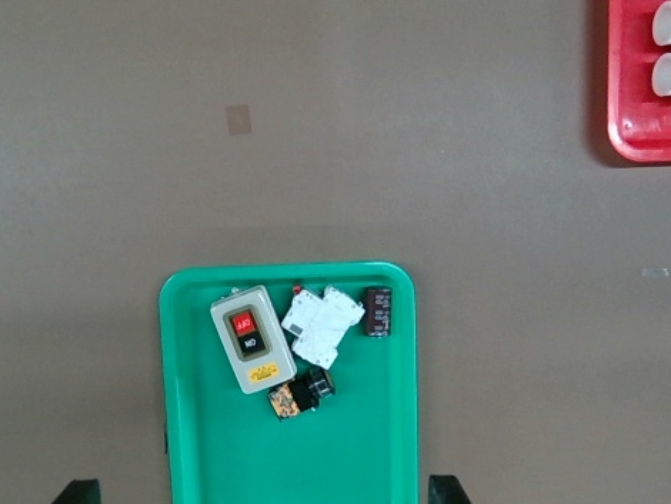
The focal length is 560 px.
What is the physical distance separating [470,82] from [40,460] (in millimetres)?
623

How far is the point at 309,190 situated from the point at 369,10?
0.631 feet

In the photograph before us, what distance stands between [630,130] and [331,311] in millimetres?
367

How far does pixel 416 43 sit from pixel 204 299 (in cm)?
34.5

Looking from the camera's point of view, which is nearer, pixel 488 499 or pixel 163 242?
pixel 163 242

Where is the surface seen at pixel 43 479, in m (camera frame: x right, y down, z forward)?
(-0.329, 0.256, 0.590)

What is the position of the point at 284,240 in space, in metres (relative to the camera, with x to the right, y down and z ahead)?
(-0.055, -0.012, 0.589)

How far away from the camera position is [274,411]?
1.956 ft

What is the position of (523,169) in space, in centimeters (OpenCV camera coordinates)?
(19.7, -8.7, 60.1)

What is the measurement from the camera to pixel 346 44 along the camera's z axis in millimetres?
579

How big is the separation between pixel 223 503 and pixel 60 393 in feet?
0.72

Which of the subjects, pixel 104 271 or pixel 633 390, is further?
pixel 633 390

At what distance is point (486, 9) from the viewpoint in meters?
0.59

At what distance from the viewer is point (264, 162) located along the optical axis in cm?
58.2

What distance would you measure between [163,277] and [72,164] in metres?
0.15

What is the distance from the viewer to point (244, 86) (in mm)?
575

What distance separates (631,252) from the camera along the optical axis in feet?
2.02

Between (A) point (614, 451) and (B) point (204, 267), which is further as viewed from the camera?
(A) point (614, 451)

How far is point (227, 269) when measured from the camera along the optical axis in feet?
1.86

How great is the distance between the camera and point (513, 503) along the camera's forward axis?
2.060ft

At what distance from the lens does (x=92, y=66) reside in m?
0.56
